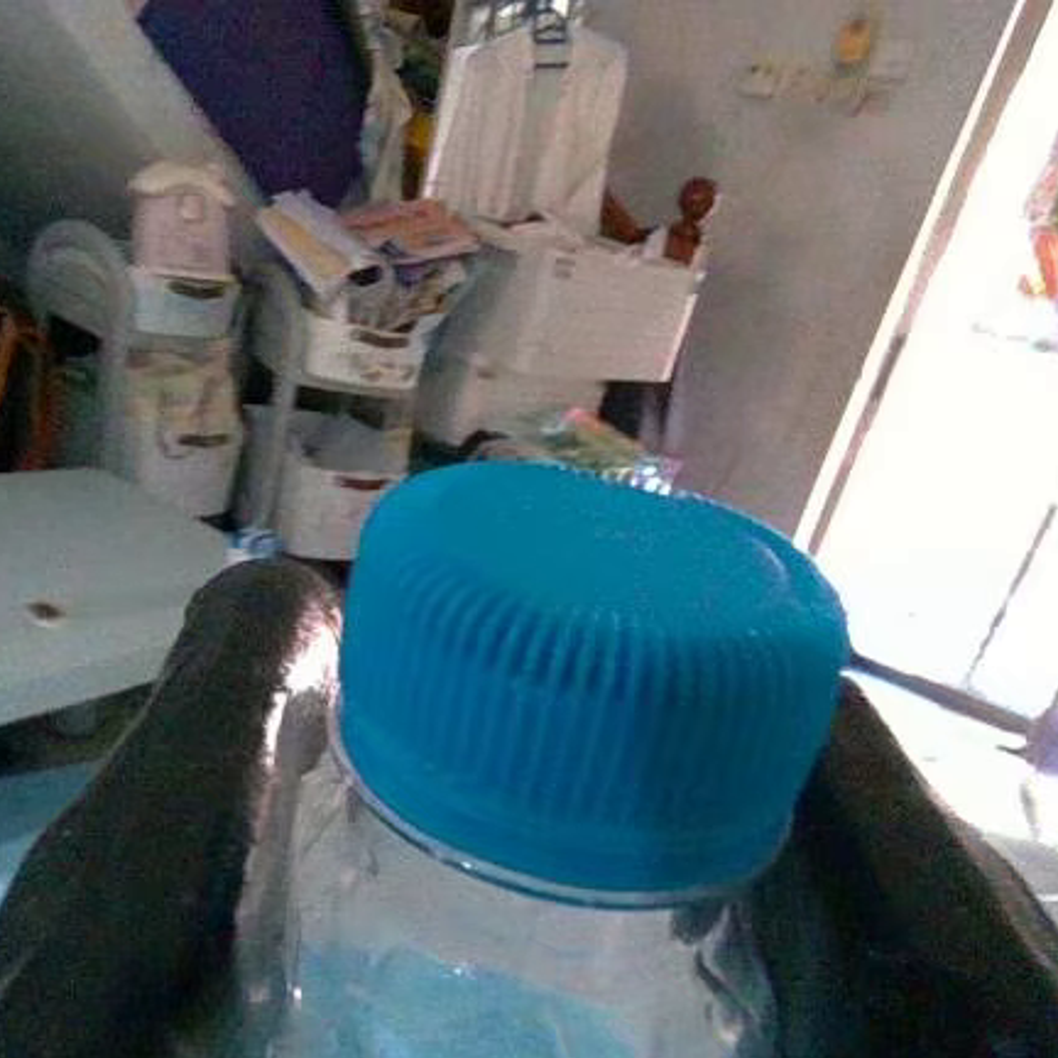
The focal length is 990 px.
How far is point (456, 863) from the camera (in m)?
0.065
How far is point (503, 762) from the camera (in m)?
0.060
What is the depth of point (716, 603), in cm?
6.2
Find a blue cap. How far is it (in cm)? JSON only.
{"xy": [591, 667], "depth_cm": 5.8}
